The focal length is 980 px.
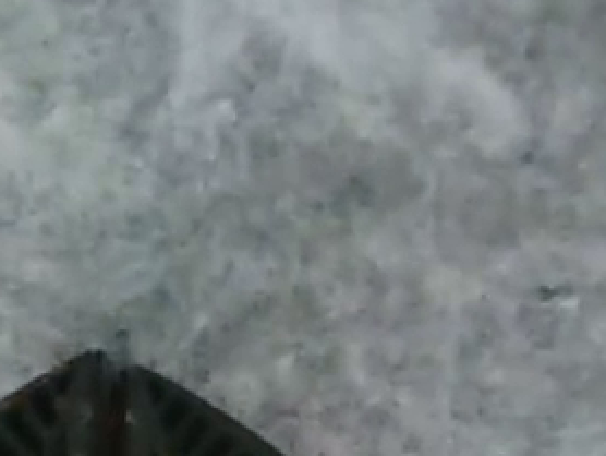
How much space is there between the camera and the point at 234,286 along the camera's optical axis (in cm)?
11.7

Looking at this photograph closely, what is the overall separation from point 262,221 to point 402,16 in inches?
1.10

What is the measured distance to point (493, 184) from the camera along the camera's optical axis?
0.394 ft

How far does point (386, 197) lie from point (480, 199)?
0.45 inches

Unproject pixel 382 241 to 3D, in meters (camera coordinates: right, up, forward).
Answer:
(0.009, -0.002, 0.119)

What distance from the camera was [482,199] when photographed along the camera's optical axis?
0.120 m

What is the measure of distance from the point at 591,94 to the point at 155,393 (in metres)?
0.062

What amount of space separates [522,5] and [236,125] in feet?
0.115

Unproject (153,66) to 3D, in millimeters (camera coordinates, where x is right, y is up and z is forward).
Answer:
(-17, 18, 109)

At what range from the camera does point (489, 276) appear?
0.123m

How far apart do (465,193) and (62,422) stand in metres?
0.054

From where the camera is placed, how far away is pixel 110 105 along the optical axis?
10.9 centimetres

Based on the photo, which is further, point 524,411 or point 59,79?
point 524,411

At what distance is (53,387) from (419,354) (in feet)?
0.147

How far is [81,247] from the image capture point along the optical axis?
0.113m

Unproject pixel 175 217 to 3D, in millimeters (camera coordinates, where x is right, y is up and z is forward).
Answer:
(-15, 1, 114)

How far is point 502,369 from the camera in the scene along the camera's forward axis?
126mm

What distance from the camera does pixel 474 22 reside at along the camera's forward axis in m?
0.115

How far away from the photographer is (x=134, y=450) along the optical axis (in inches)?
4.28
